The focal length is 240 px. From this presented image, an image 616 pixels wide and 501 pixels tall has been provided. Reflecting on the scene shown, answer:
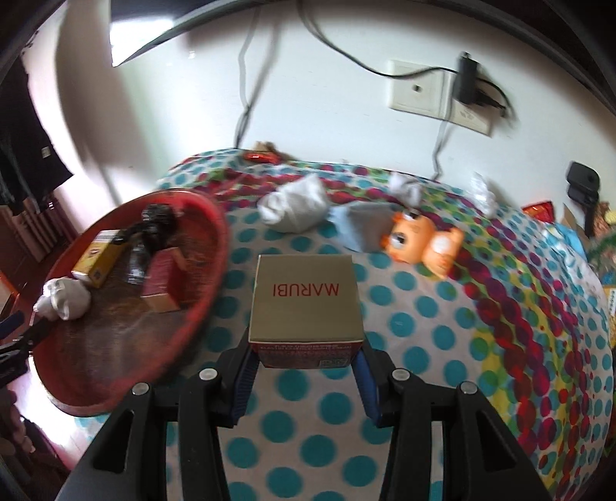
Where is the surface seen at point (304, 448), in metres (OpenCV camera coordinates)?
(0.001, 0.124, 0.127)

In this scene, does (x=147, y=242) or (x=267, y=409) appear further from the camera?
(x=147, y=242)

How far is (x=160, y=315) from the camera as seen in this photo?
203 mm

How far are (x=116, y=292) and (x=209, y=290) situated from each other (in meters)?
0.167

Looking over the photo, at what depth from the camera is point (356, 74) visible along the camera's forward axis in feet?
0.888

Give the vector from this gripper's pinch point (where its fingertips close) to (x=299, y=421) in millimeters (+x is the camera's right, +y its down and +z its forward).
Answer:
(-4, 72, 11)

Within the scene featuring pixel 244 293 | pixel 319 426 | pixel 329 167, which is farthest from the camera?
pixel 329 167

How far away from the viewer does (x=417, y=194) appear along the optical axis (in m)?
0.282

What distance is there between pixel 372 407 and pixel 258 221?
25.9 cm

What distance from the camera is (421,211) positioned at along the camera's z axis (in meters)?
0.295

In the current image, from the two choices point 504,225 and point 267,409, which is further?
point 504,225

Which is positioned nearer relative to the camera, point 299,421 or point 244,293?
point 299,421

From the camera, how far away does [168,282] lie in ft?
0.636

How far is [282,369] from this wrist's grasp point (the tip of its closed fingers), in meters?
0.061

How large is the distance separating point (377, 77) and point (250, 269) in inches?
13.35

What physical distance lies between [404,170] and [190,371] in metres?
0.425

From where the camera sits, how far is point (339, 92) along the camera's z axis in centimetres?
30.4

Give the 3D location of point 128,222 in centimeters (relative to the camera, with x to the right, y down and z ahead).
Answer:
(-29.4, -7.4, 31.2)

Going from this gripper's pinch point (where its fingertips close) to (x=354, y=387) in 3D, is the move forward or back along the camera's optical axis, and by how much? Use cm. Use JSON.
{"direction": "forward", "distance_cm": 2.6}

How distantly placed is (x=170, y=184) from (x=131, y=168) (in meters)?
0.416

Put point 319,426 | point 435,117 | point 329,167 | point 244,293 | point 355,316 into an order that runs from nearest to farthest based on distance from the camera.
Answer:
1. point 355,316
2. point 319,426
3. point 244,293
4. point 435,117
5. point 329,167

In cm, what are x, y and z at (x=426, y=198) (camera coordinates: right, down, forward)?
(18.9, -10.5, 31.9)

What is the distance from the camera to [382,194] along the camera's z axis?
12.76 inches

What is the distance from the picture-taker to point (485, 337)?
0.547 feet

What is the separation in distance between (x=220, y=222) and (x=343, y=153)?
0.270 meters

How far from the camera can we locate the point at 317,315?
0.298 feet

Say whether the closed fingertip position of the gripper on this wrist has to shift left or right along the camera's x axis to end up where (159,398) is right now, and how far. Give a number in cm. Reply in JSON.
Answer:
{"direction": "left", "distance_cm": 5.3}
